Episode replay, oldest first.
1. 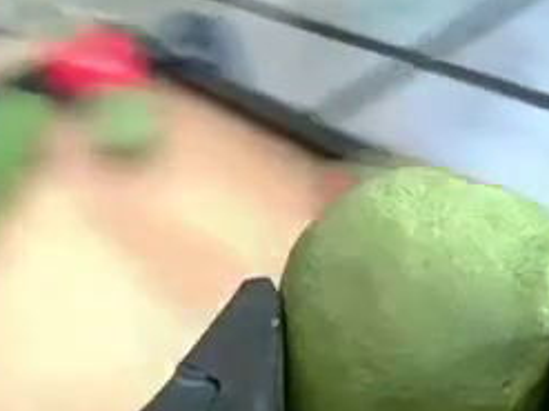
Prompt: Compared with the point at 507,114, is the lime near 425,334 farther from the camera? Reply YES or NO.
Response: NO

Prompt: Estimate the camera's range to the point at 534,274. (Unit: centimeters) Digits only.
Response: 9.3

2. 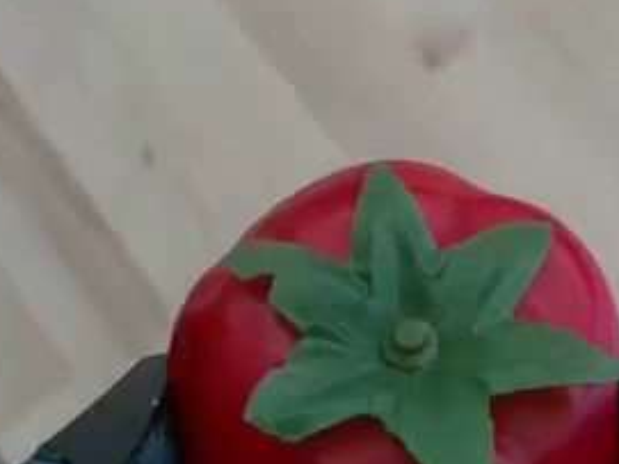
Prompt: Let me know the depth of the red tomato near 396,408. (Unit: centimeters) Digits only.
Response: 8.1

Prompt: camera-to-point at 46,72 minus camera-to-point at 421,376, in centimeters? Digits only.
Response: 24.6

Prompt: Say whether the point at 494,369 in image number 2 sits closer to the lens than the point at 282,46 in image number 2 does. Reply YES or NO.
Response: YES

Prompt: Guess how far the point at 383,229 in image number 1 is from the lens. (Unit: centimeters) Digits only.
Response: 9.7

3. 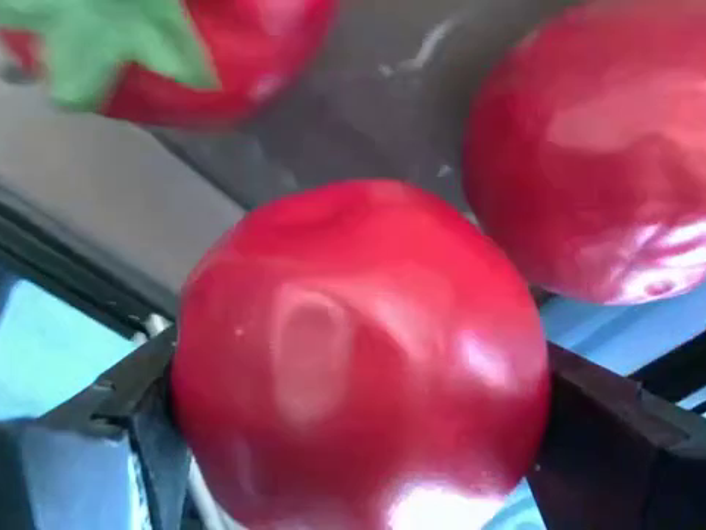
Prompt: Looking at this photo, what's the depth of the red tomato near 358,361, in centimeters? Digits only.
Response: 6.5

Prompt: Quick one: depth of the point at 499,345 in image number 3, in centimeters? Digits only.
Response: 7.1

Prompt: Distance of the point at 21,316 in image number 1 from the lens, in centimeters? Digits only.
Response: 45.6

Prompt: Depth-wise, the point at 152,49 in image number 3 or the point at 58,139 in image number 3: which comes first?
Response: point at 152,49 in image number 3

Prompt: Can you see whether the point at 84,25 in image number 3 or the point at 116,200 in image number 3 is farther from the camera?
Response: point at 116,200 in image number 3

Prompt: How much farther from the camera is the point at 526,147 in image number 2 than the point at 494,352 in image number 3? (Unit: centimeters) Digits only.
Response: 21.4

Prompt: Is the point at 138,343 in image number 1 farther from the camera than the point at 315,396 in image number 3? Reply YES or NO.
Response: YES

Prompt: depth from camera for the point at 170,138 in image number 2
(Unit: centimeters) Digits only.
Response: 31.3

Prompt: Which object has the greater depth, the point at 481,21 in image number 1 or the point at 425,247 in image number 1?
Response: point at 481,21 in image number 1

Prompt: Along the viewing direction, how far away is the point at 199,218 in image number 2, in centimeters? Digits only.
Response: 30.5

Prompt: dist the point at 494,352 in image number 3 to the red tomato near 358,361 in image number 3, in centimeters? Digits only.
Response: 2.1

